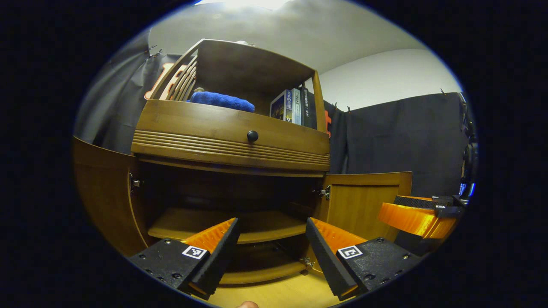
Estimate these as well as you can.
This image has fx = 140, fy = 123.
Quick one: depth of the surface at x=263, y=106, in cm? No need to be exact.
around 72 cm
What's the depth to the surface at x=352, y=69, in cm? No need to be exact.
around 117 cm
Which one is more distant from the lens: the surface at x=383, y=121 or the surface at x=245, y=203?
the surface at x=383, y=121
